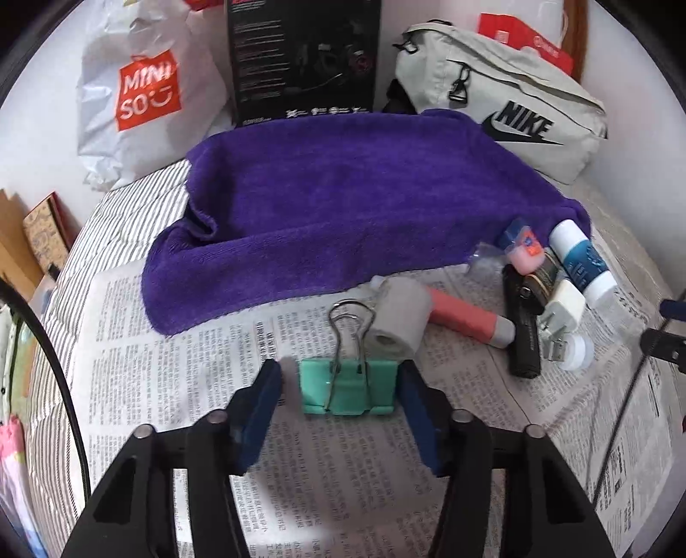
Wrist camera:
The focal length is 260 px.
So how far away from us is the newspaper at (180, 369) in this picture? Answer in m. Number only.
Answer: 0.12
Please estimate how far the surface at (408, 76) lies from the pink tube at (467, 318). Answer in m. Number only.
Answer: 0.41
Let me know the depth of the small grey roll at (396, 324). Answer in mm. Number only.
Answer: 112
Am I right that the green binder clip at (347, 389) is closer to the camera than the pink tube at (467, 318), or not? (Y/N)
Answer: Y
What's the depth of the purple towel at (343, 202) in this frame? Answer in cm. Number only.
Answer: 20
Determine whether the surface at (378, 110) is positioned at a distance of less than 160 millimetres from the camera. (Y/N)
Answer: N
